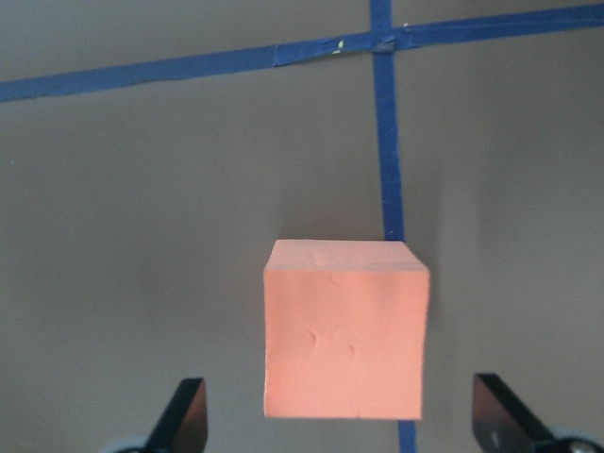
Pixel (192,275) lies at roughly 0.221 m from the camera.
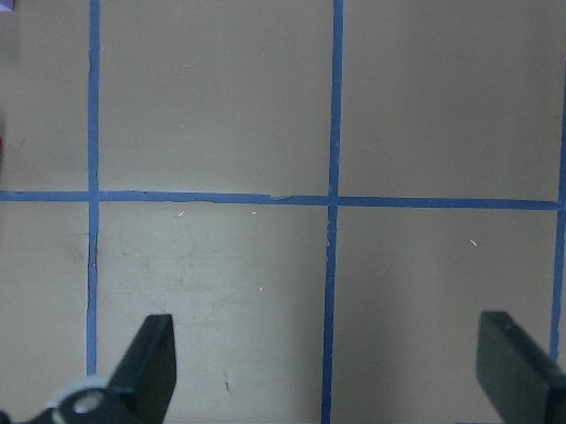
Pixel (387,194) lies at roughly 0.516 m from the camera.
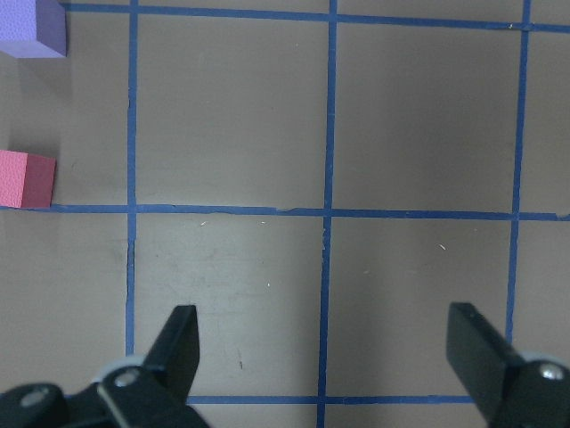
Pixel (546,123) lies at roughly 0.526 m from the camera.
